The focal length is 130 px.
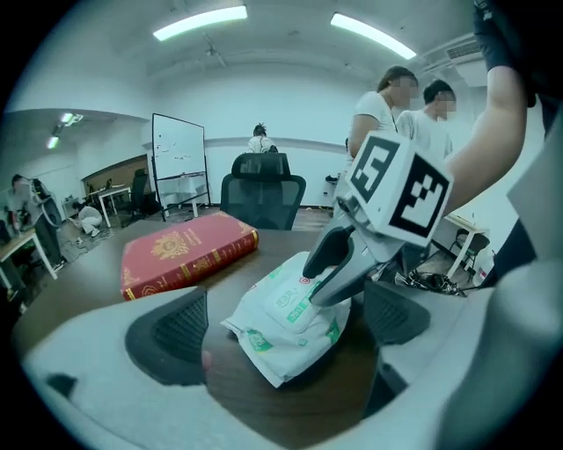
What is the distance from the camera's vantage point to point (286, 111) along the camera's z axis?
6.964ft

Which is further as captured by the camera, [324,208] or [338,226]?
[324,208]

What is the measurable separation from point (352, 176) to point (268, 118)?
2.85m

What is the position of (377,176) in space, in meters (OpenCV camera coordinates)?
(0.085, -0.043, 0.104)

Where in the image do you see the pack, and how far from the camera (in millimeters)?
[286,330], 125 millimeters

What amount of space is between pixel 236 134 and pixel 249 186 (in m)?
2.26

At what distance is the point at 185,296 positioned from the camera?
2.25 inches

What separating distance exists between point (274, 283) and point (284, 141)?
2.78 metres

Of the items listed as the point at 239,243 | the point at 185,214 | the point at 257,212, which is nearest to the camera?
the point at 239,243

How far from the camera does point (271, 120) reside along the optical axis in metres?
2.20

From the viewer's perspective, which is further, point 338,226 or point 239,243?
point 239,243

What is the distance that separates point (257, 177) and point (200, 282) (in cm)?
67.7

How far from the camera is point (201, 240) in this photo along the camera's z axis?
9.96 inches

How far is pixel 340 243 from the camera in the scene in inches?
7.08

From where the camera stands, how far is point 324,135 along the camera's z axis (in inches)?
92.67

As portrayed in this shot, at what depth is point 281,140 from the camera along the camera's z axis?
2.38 metres

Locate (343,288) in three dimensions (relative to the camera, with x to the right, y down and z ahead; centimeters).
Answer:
(6.4, 7.3, 13.1)

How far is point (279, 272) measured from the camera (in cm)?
20.9
